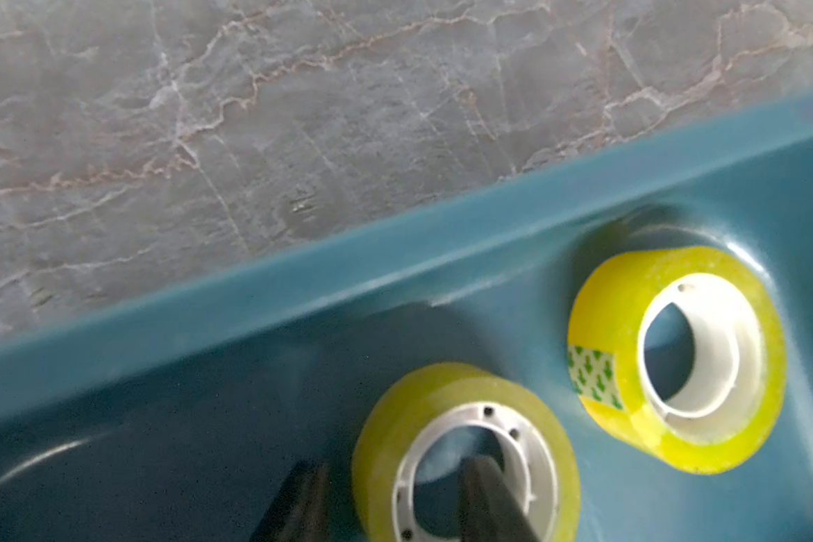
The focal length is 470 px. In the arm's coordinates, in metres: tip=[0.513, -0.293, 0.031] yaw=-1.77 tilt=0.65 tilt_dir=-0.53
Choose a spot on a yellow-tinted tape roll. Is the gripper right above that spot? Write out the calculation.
Yellow-tinted tape roll: pixel (446, 387)
Spot straight below the gripper: (384, 489)
Offset right in the picture ≈ 0.011 m
Offset up in the picture ≈ 0.020 m
Picture right, in the arm's axes = (cos(yaw), sin(yaw)) = (cos(-1.77), sin(-1.77)) = (-0.198, -0.980)
Picture up, in the arm's axes = (-sin(yaw), cos(yaw)) = (0.980, -0.198)
Move = offset right × picture right + offset up × picture up = 0.011 × (-0.198, -0.980) + 0.020 × (0.980, -0.198) = (0.017, -0.015) m
Goal = tip + move = (0.513, -0.293) + (0.017, -0.015) = (0.530, -0.308) m
Length of the move = √(0.017² + (-0.015)²) = 0.023 m
Lined up (within 0.02 m)? 0.023 ≥ 0.02, so no
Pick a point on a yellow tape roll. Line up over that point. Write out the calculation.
Yellow tape roll: pixel (705, 427)
Spot straight below the gripper: (384, 489)
Offset right in the picture ≈ 0.078 m
Offset up in the picture ≈ 0.008 m
Picture right, in the arm's axes = (cos(yaw), sin(yaw)) = (cos(-1.77), sin(-1.77)) = (-0.198, -0.980)
Picture up, in the arm's axes = (-sin(yaw), cos(yaw)) = (0.980, -0.198)
Move = offset right × picture right + offset up × picture up = 0.078 × (-0.198, -0.980) + 0.008 × (0.980, -0.198) = (-0.008, -0.078) m
Goal = tip + move = (0.513, -0.293) + (-0.008, -0.078) = (0.505, -0.371) m
Length of the move = √((-0.008)² + (-0.078)²) = 0.078 m
Lined up already (within 0.02 m)? 0.078 ≥ 0.02, so no
